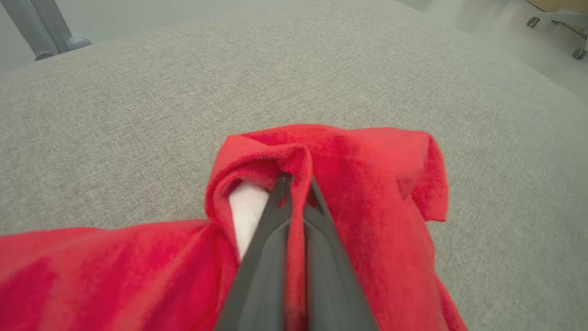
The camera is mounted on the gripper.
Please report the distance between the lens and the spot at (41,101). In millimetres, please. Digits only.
156

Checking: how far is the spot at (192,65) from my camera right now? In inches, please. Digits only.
7.8

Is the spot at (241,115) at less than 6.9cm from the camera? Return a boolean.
false

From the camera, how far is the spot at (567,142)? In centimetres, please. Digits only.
24.4

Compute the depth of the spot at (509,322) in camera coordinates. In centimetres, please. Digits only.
13.1

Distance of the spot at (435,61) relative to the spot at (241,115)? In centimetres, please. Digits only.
24.4

